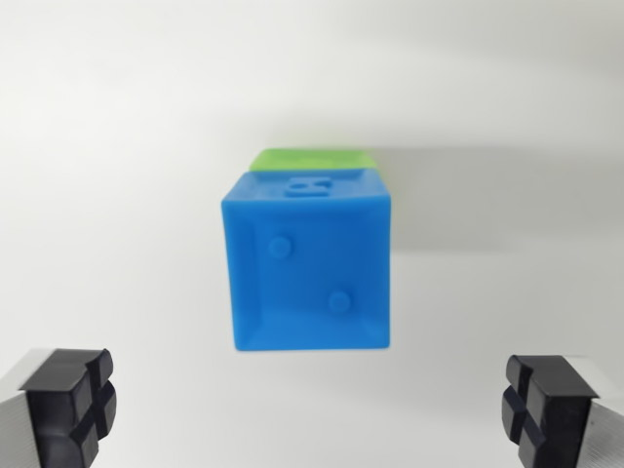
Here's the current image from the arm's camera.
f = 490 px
[request] How far from the camera would you say the spot at pixel (183, 416) is? Use cm.
[reply] 29.7
[request] Guess how far the spot at pixel (18, 127) is from the lens. Use cm.
[reply] 24.9
[request] How far is the spot at pixel (102, 331) from me, looking through this camera? Use cm.
[reply] 28.1
[request] the spot at pixel (93, 109) further than 40 centimeters from cam
(Y/N)
[reply] N
[request] ok so the spot at pixel (333, 91) and the spot at pixel (346, 417), which one is further away from the camera in this shot
[reply] spot at pixel (346, 417)
[request] Looking at this photo, what's the depth of the spot at pixel (598, 225)? Use cm.
[reply] 26.4
